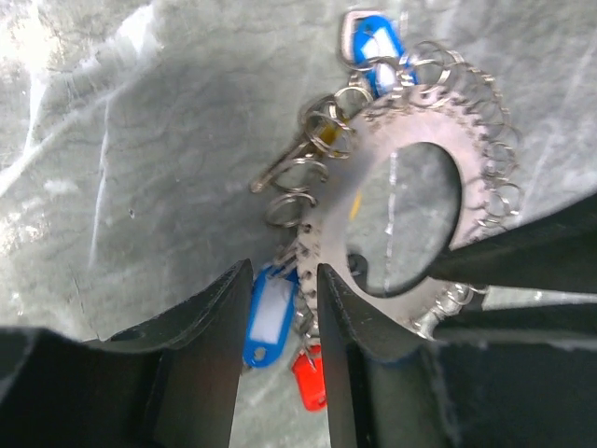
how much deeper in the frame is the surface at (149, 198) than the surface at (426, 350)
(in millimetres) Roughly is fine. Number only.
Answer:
100
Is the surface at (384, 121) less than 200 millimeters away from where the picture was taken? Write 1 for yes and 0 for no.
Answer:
1
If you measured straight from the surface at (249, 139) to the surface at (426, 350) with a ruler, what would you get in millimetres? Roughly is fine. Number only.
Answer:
124
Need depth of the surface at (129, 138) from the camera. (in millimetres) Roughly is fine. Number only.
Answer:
125
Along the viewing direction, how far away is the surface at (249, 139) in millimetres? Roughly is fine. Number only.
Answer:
145
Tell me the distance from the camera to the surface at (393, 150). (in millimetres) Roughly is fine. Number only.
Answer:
172
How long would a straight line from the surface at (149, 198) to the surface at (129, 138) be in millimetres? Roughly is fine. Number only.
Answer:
22
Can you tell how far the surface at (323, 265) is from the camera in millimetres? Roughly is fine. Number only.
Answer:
140
